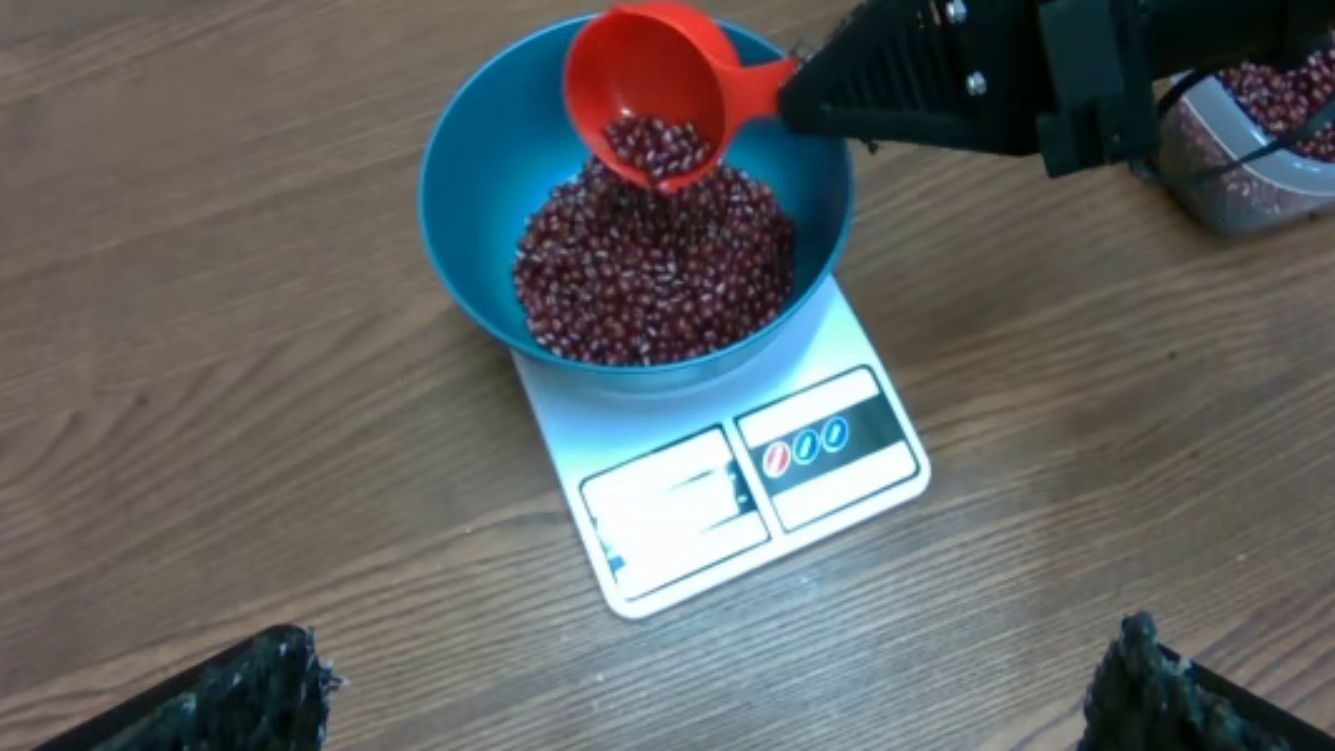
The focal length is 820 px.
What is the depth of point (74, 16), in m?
0.477
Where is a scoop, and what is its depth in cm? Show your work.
Pixel: (646, 96)
Opposite edges: (570, 47), (735, 132)
Span in the image = √((735 - 570)² + (132 - 47)²) = 186 px
Actual span ≈ 6.6 cm
Distance = focal length × actual span / span in the image = 820 × 6.6 / 186 = 29.1 cm
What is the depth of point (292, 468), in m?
0.373
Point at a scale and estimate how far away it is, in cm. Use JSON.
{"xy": [744, 498], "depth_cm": 35.2}
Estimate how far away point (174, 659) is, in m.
0.341
